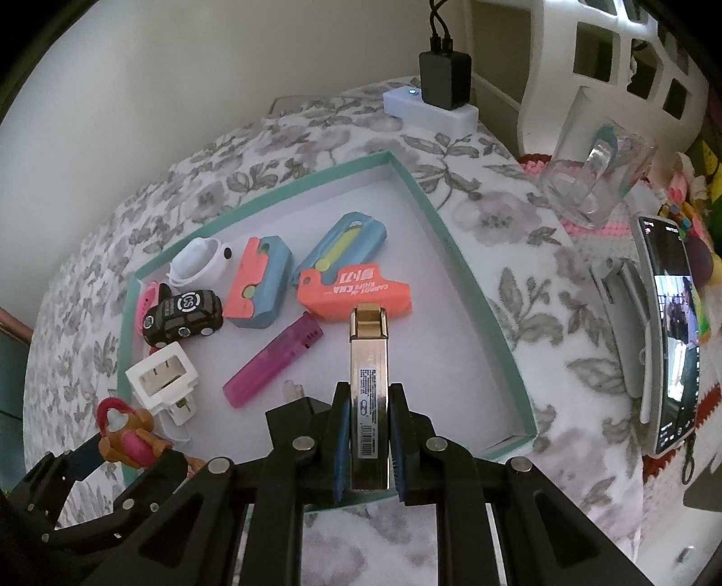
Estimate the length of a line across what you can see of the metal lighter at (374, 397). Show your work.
Real size: about 1.4 cm
Edge pixels: (351, 397), (387, 397)
Size in the image = 387 - 351 = 36 px
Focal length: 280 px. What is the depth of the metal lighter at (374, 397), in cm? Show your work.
Distance = focal length * real size / size in the image = 280 * 1.4 / 36 = 10.9 cm
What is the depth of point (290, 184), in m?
0.21
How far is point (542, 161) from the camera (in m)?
0.21
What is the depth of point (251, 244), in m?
0.20
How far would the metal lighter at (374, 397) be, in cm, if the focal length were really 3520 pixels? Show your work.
Distance = focal length * real size / size in the image = 3520 * 1.4 / 36 = 136.9 cm
